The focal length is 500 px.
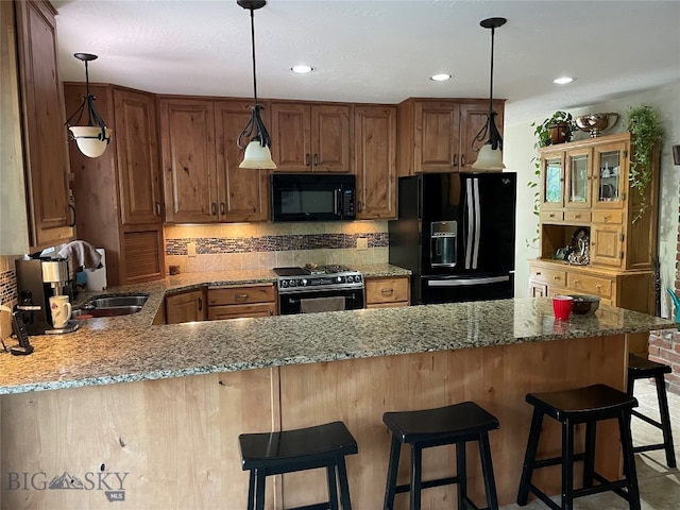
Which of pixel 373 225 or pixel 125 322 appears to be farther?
pixel 373 225

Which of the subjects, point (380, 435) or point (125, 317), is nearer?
point (380, 435)

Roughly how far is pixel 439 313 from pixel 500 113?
2.54 metres

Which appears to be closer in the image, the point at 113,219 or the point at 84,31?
the point at 84,31

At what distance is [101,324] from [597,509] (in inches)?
103

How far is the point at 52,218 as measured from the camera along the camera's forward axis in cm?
203

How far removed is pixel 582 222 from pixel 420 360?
306 cm

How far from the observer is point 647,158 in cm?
398

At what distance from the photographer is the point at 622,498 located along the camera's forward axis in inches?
95.1

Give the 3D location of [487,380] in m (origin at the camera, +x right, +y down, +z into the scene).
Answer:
(0.68, 0.59, 2.31)

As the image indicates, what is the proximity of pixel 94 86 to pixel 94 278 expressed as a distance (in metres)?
1.37

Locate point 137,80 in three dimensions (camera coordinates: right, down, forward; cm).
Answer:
(-142, -122, 348)

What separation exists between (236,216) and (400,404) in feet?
8.26

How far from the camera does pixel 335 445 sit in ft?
5.78

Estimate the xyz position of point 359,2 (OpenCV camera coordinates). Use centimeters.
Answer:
(9, -111, 219)

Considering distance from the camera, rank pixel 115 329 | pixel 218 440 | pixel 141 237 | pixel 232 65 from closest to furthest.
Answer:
pixel 218 440, pixel 115 329, pixel 232 65, pixel 141 237

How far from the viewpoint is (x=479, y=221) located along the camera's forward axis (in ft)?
13.8

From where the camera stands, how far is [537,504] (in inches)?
93.9

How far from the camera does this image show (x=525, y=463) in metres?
2.29

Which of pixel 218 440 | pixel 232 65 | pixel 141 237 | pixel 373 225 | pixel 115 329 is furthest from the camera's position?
pixel 373 225

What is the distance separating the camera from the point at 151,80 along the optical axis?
3480mm

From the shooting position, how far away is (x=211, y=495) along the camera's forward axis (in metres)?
2.03

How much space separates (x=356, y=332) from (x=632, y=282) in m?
3.04
